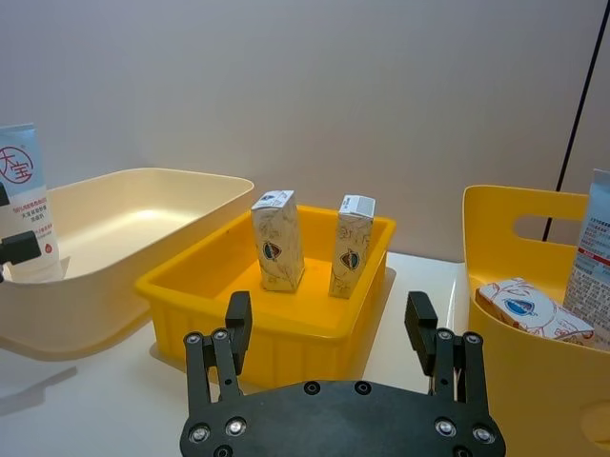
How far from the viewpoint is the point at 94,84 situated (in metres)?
0.616

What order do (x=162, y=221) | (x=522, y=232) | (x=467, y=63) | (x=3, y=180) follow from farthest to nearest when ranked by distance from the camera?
(x=162, y=221), (x=522, y=232), (x=467, y=63), (x=3, y=180)

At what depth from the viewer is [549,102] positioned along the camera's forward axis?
40.9 centimetres

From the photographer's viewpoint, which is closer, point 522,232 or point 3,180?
point 3,180

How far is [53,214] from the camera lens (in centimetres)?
51.4

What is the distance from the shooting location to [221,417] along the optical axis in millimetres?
109

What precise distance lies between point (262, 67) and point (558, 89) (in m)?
0.356

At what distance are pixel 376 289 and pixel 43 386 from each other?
0.312 meters

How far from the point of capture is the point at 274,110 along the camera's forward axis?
1.722ft

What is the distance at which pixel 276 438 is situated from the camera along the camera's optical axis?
10.3 cm

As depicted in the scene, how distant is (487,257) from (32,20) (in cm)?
78.3

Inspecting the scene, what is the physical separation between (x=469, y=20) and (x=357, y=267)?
0.975ft

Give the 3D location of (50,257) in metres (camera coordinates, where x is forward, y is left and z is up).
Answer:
(0.416, 0.288, -0.032)

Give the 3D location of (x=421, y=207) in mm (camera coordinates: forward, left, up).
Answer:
(499, -153, 29)

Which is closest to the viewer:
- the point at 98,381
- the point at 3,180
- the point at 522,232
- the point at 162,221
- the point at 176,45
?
the point at 98,381

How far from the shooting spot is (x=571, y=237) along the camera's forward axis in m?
0.446

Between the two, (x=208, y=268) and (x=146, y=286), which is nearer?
(x=146, y=286)

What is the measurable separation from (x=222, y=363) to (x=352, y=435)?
0.191 feet

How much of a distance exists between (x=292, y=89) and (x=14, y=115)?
0.574 meters

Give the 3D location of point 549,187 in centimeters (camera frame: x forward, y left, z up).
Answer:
(43.8, -28.6, 4.9)

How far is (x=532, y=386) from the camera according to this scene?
18.7 centimetres

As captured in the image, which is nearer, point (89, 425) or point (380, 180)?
point (89, 425)

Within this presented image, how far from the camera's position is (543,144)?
425 millimetres
